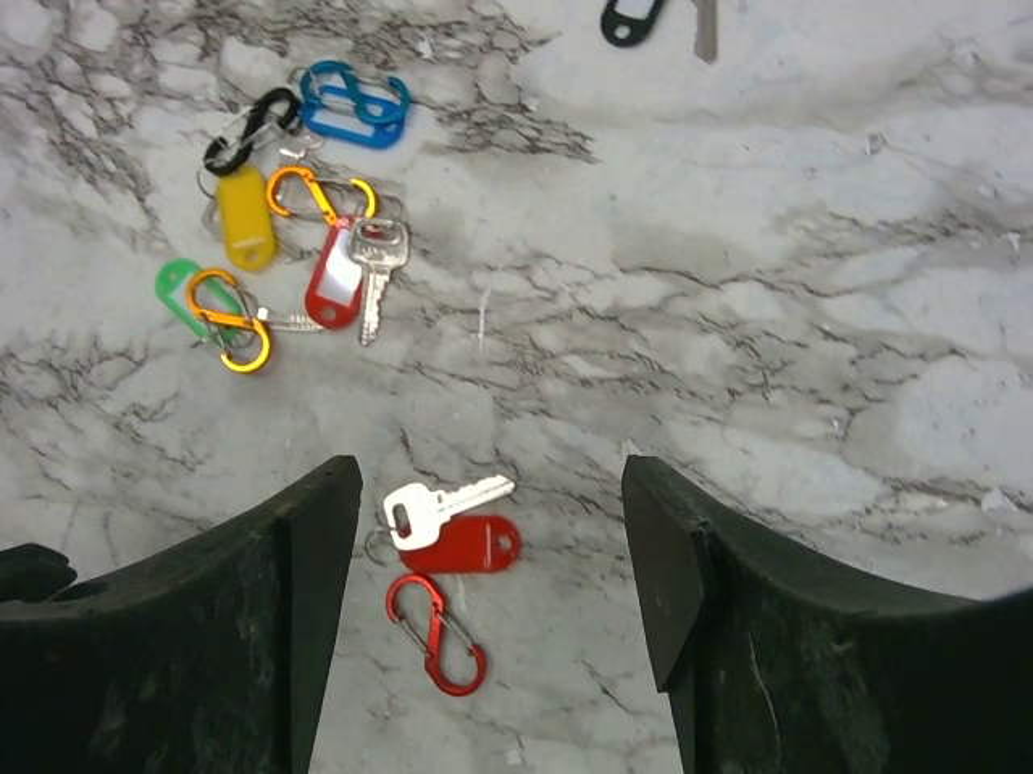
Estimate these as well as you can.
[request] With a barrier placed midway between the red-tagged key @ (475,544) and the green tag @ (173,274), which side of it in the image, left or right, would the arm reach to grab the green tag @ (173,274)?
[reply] left
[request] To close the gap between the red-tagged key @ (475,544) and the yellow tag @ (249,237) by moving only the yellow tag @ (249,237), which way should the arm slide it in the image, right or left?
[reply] right
